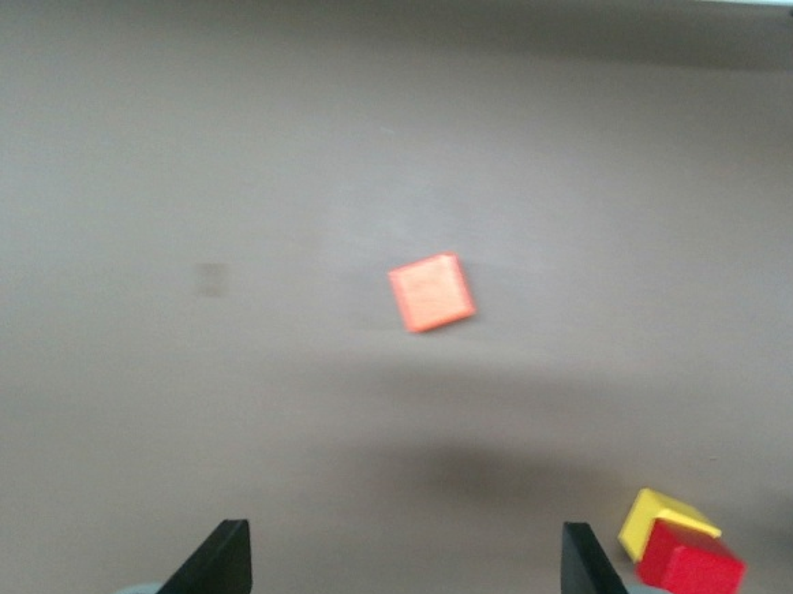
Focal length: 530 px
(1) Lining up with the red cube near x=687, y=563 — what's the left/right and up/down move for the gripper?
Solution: 181mm right and 114mm down
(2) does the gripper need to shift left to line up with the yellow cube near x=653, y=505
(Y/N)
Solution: N
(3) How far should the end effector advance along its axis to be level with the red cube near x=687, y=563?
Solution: 191mm
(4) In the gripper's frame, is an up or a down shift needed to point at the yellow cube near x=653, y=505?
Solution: down
